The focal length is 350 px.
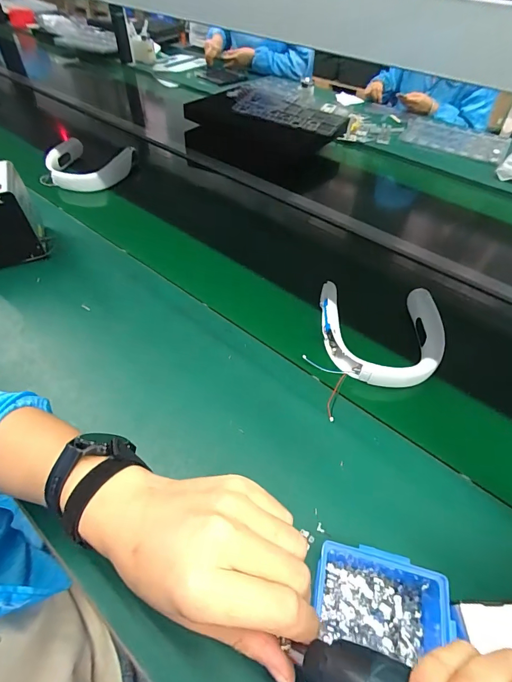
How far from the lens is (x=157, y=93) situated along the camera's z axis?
5.257 feet

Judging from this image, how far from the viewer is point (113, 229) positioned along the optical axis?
0.941 m

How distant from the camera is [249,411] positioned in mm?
538

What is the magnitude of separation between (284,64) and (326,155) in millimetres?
657

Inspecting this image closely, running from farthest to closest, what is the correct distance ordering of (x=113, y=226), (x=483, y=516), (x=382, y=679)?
(x=113, y=226), (x=483, y=516), (x=382, y=679)

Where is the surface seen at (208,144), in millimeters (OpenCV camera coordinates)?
(-159, -661, 1186)

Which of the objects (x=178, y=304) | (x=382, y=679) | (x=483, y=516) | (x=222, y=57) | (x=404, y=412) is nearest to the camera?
(x=382, y=679)

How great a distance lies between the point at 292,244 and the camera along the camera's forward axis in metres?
1.709

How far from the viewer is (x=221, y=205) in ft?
5.672

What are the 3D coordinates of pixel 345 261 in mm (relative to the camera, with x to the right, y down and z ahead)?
(400, -358, 1587)

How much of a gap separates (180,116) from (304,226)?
2.539 feet

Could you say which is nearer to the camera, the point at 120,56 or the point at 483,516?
the point at 483,516

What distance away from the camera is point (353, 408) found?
52.8 centimetres

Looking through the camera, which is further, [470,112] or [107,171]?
[470,112]

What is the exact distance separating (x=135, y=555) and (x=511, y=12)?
39.6 cm

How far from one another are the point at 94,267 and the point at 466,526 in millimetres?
748

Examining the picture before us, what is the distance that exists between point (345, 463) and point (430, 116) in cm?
149.3

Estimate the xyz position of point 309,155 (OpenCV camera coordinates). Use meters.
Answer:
(0.176, -0.608, 1.159)

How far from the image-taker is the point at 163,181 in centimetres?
176.9

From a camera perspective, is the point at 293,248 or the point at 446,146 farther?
the point at 293,248

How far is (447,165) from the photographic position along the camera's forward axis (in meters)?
1.139

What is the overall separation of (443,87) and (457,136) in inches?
10.25

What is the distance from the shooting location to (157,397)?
0.559m
